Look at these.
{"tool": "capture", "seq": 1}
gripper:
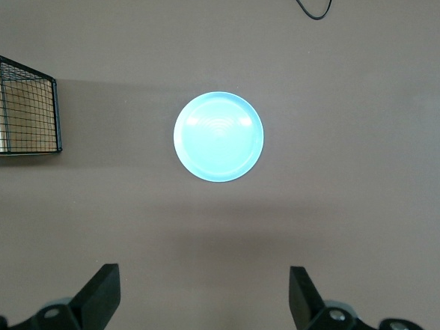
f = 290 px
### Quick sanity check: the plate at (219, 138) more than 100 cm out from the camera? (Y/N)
N

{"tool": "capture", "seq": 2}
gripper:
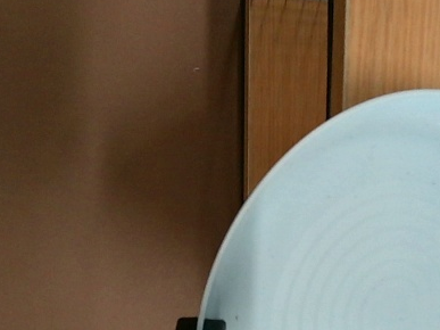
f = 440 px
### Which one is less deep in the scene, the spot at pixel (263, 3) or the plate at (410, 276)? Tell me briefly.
That's the plate at (410, 276).

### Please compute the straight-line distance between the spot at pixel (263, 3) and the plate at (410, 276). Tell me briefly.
That's roughly 23.1 cm.

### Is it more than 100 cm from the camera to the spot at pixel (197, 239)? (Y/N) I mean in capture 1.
N

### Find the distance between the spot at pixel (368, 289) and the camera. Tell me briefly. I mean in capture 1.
Its depth is about 61.8 cm.

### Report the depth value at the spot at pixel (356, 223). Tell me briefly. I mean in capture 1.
The depth is 61.0 cm.

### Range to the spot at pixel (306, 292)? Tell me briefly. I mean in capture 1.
It's about 11.9 cm away.

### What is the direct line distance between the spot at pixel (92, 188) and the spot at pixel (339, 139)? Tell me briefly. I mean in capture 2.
My estimate is 21.0 cm.

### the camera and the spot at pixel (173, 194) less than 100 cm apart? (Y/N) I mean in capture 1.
Y

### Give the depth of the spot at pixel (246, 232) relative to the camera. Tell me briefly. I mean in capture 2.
The camera is 15.0 cm from the spot at pixel (246, 232).

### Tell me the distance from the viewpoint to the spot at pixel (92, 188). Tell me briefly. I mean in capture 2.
31.4 cm.

